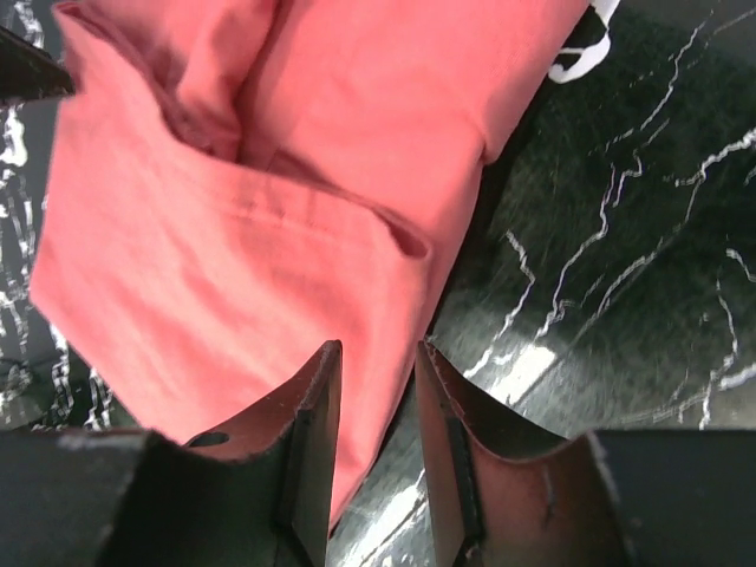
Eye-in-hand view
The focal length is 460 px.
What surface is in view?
A dark, shiny marble-look surface with white veins.
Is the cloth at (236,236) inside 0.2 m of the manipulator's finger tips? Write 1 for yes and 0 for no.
1
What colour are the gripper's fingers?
Black
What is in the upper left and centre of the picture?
Folded fabric
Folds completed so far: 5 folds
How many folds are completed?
5 folds
